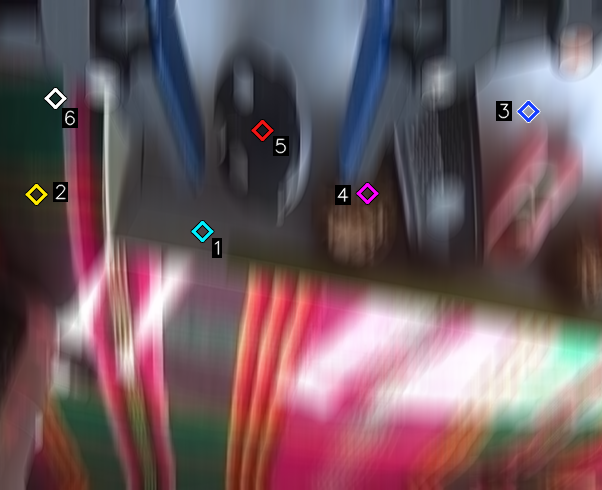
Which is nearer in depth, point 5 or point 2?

point 5

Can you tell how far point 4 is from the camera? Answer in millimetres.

137

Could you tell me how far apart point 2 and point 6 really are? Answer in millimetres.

42

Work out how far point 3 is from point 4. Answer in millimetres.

68

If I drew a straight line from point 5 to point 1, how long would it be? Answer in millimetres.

43

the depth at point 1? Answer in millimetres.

150

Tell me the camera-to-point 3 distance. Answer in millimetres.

145

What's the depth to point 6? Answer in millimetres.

140

